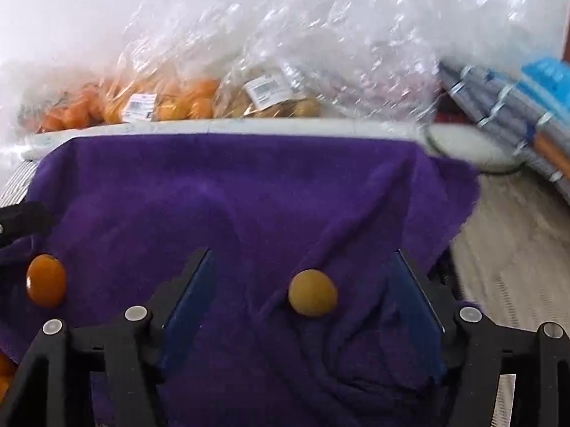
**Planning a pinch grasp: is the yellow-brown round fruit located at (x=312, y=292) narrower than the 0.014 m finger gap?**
No.

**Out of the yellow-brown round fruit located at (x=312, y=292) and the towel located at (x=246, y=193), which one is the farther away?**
The towel.

